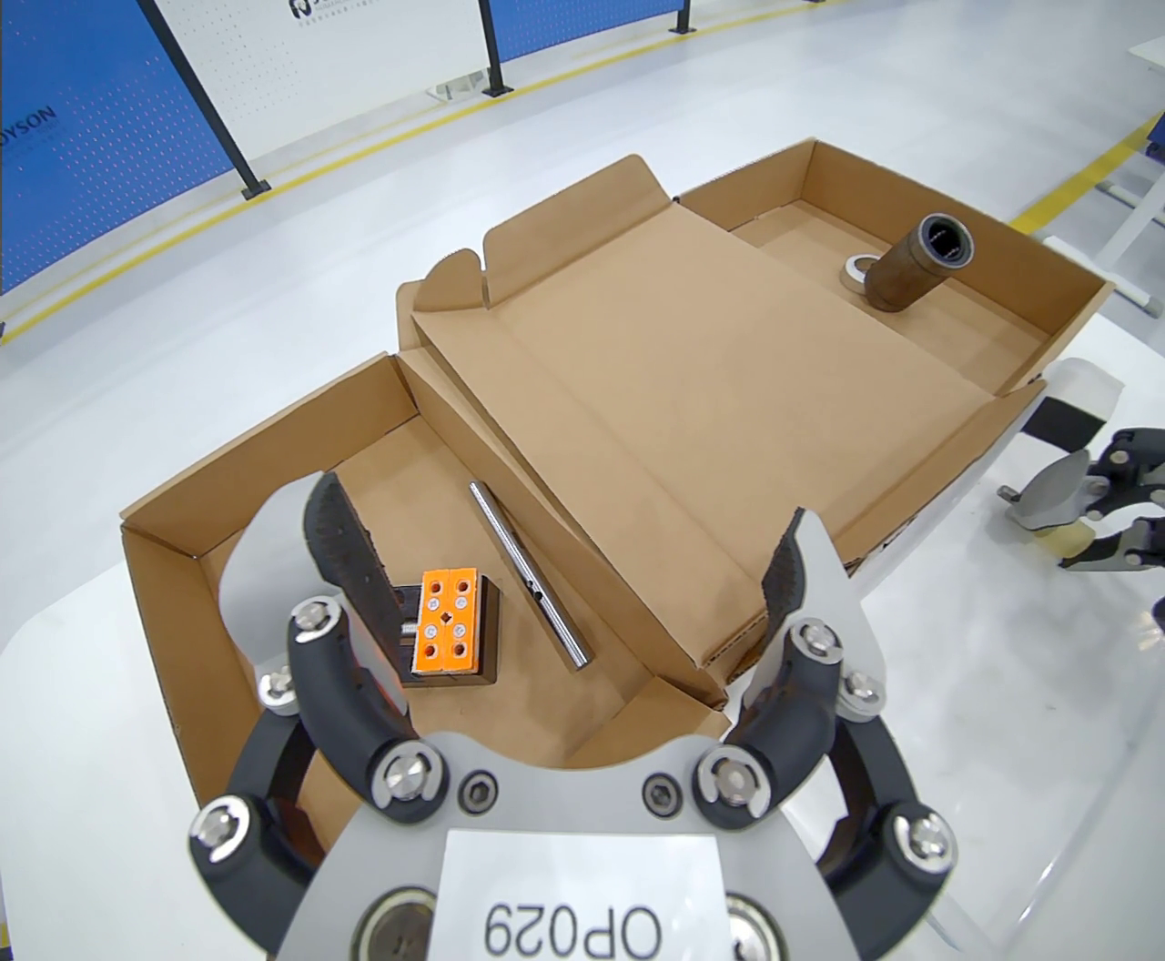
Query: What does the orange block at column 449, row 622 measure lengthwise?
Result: ~56 millimeters
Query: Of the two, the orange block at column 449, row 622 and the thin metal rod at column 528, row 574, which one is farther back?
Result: the thin metal rod
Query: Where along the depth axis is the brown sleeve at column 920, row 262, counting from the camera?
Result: ~340 millimeters
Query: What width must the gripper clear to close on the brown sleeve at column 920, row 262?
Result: ~49 millimeters
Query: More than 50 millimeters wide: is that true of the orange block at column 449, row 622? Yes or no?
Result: no
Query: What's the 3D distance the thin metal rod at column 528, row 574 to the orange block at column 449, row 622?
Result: ~66 millimeters
